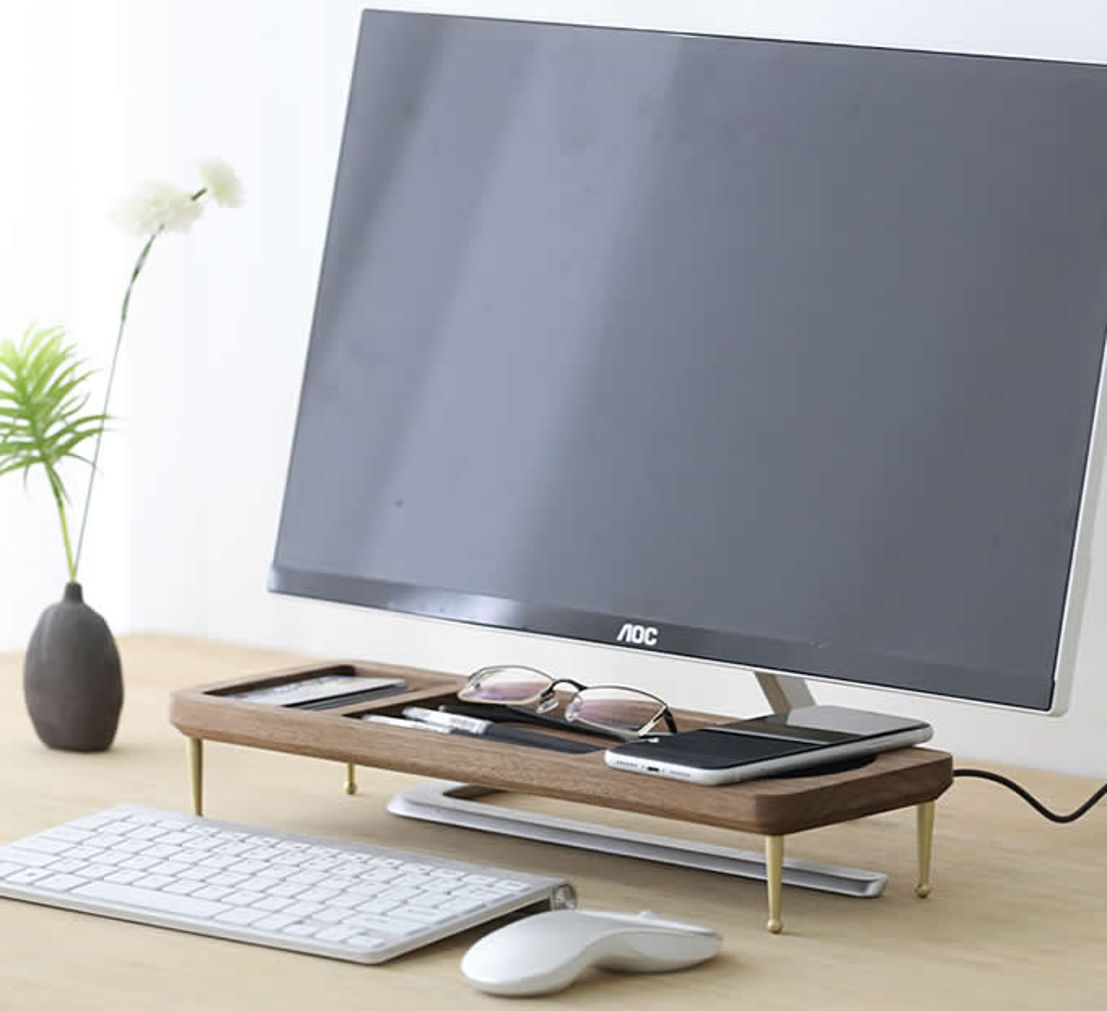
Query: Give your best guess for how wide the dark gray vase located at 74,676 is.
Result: 6 cm.
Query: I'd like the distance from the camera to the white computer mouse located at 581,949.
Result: 134 cm.
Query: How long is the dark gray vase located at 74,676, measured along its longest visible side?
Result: 10 cm.
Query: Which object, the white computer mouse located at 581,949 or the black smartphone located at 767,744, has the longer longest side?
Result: The black smartphone.
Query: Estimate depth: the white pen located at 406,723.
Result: 158 cm.
